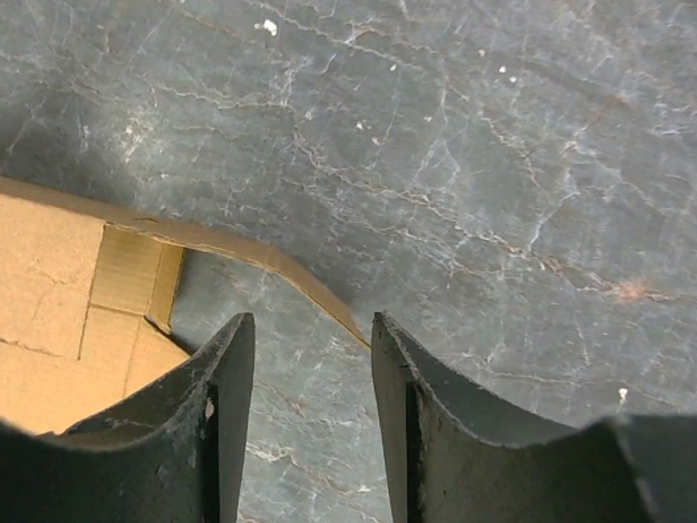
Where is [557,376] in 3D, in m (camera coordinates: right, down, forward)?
(0.112, 0.062, 0.282)

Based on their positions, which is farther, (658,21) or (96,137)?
(658,21)

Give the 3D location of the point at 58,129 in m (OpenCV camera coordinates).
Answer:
(-0.140, -0.064, 0.240)

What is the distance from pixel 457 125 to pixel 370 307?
10.2 centimetres

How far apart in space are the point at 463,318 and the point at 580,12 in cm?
16.5

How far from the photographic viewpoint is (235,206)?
253 mm

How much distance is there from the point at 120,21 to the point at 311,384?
0.202 meters

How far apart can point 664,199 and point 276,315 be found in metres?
0.213

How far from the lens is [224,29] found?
0.245 metres

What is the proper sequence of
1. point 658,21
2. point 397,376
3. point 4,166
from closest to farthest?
point 397,376 < point 4,166 < point 658,21

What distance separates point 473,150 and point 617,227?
88 millimetres

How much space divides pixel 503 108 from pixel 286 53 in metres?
0.112

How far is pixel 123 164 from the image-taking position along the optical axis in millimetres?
245

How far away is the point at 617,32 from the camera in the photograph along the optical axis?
0.267 meters

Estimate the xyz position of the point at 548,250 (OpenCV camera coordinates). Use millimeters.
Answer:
(104, -5, 275)

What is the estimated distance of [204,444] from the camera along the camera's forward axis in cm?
8.2

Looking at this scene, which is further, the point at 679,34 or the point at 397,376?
the point at 679,34

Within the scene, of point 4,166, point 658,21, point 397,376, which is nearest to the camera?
point 397,376

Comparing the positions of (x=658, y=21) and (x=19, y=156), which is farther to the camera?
(x=658, y=21)

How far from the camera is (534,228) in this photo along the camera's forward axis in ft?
0.894

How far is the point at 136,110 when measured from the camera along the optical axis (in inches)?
9.59

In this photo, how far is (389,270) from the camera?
0.872 feet

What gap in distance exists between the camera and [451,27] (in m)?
0.257
